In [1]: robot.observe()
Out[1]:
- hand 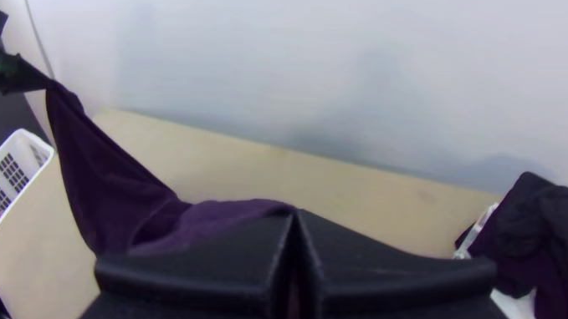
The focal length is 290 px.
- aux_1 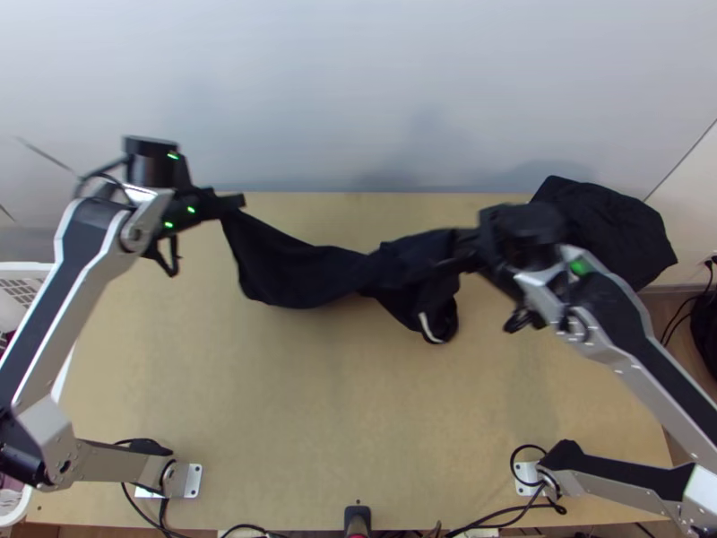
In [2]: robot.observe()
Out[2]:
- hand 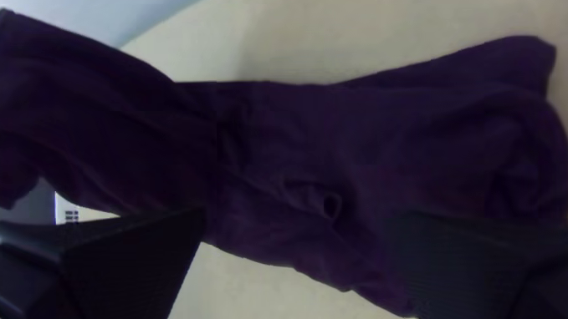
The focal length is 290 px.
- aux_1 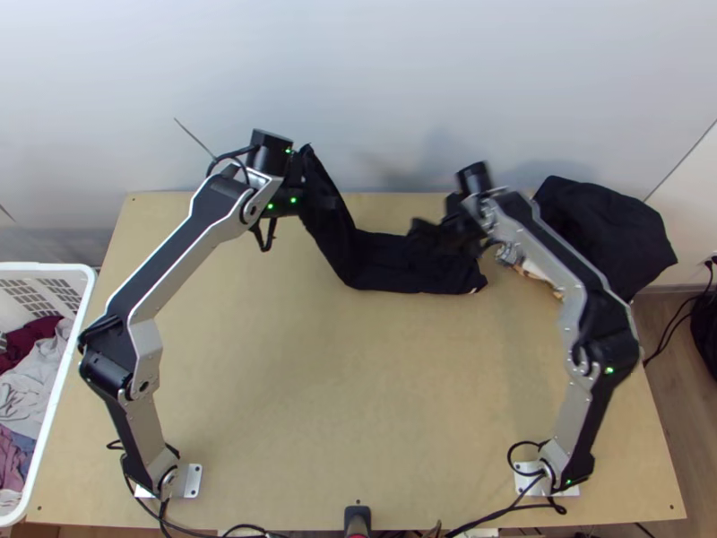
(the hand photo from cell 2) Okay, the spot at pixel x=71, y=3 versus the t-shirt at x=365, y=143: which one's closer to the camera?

The t-shirt at x=365, y=143.

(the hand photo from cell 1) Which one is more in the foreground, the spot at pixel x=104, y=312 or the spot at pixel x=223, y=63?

The spot at pixel x=104, y=312.

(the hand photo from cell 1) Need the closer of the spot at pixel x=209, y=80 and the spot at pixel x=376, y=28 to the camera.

The spot at pixel x=376, y=28.

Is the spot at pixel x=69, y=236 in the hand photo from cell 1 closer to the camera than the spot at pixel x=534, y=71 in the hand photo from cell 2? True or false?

False.

